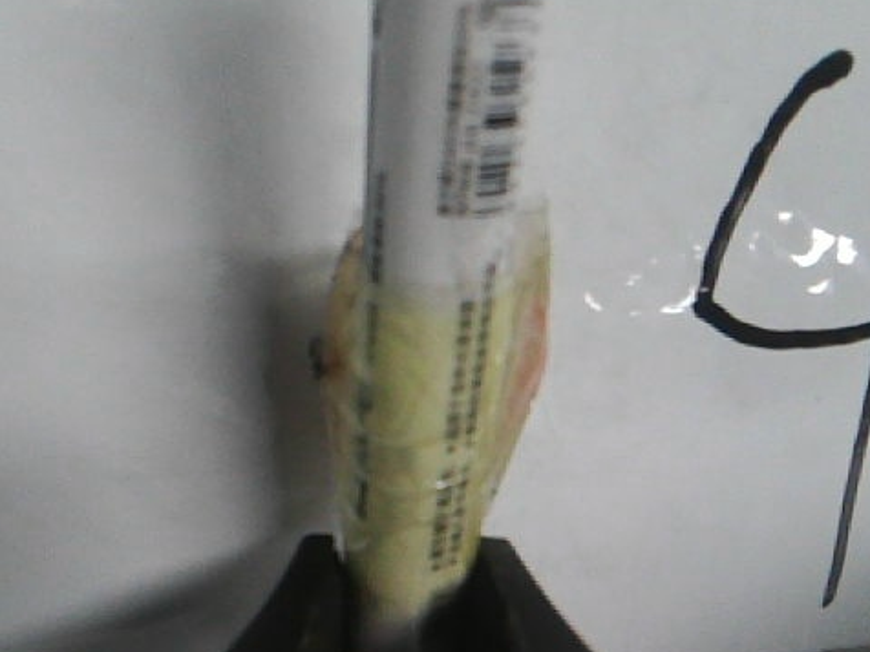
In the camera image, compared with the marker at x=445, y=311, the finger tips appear lower.
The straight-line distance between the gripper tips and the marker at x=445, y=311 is 2 inches.
